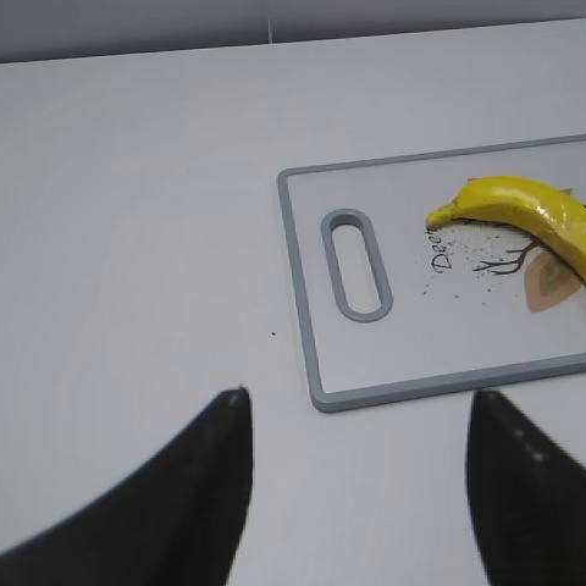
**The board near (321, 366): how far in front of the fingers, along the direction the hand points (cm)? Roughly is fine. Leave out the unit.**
24

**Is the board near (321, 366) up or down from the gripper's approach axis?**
down

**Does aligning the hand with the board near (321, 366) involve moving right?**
no

